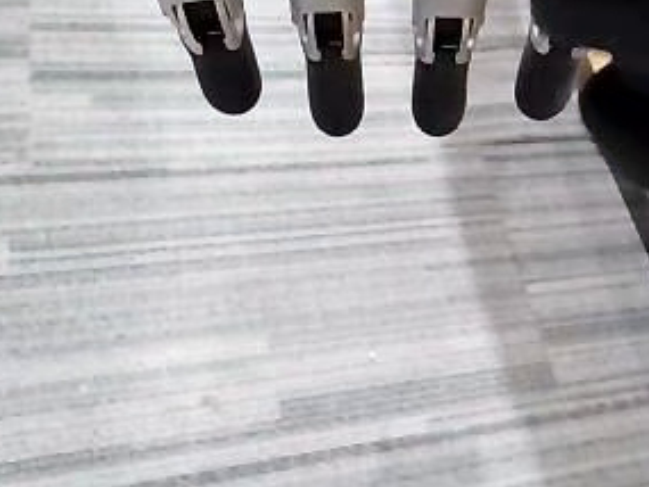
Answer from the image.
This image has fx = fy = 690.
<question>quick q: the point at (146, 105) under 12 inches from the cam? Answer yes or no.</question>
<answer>No</answer>
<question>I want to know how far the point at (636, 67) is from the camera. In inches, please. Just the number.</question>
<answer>2.1</answer>
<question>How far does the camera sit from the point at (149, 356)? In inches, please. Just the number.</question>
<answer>23.4</answer>
